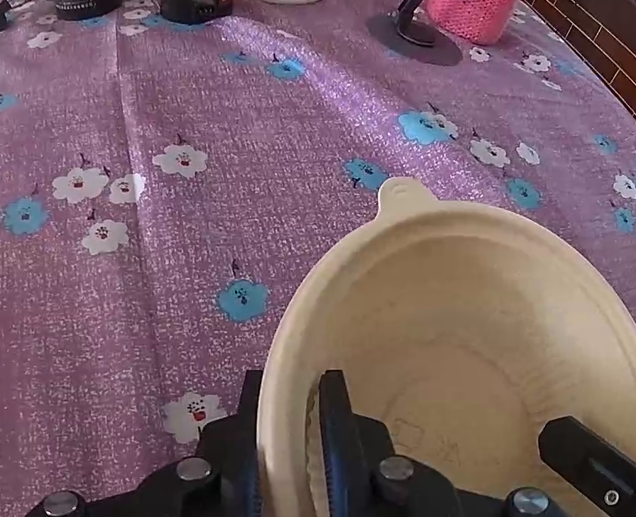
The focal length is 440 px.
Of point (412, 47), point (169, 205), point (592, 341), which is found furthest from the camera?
point (412, 47)

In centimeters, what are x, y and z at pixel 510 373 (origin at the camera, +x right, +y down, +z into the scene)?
(8.0, 4.7, 16.4)

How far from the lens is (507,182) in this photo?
24.0 centimetres

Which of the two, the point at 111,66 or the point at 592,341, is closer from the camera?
the point at 592,341

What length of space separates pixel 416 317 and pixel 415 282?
1.5 cm

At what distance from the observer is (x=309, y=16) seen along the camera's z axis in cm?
30.7

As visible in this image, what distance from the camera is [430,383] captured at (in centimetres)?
15.5

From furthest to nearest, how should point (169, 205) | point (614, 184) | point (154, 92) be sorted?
1. point (614, 184)
2. point (154, 92)
3. point (169, 205)

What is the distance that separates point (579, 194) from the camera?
25.3cm

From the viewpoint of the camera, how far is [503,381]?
16.3cm

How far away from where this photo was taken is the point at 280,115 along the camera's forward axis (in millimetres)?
226

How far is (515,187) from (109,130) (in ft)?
0.745

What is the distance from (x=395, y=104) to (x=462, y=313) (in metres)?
0.119

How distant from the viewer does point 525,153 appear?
10.25 inches

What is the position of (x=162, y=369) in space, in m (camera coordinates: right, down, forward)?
(-0.053, 0.038, 0.140)

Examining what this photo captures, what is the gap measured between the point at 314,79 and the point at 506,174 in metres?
0.128

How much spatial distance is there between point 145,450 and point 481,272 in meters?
0.132

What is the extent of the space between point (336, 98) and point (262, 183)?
0.078 metres

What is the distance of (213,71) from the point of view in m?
0.238

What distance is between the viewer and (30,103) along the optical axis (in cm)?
19.9

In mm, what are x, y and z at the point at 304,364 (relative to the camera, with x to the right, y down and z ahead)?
(-3, 25, 101)

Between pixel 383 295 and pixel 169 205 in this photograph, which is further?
pixel 169 205
